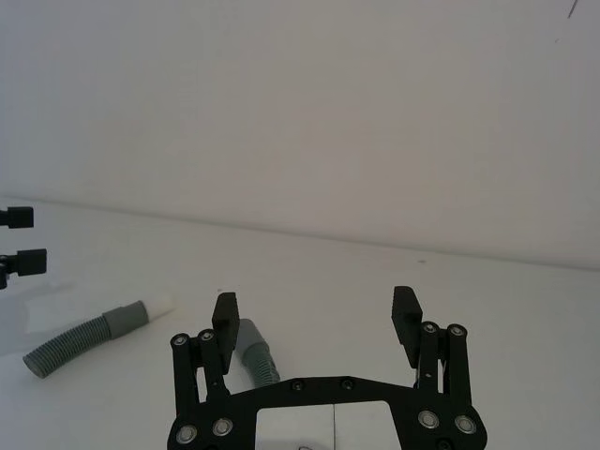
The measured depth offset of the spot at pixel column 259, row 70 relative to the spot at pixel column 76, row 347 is 13.5 centimetres.
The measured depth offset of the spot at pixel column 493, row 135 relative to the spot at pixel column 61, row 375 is 13.7 centimetres.
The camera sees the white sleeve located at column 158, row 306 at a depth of 39.9 centimetres.
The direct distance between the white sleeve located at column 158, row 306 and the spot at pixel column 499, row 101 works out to 46.1 centimetres.
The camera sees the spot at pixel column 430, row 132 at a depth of 47.0 centimetres.
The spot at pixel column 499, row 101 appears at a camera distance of 44.0 centimetres.
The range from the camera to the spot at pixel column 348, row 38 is 43.1 centimetres.
